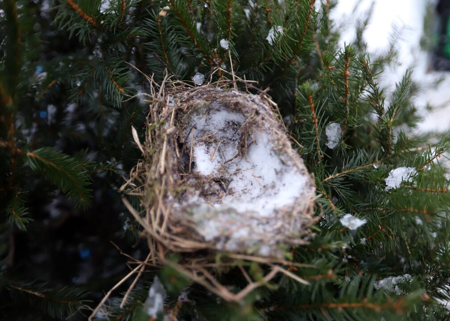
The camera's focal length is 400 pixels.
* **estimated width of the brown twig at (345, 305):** 0.1 inches.
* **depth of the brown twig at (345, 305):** 8.2 inches.
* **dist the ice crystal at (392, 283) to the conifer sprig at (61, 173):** 8.7 inches.
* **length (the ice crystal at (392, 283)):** 0.9 inches.
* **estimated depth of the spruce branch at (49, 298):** 10.5 inches.
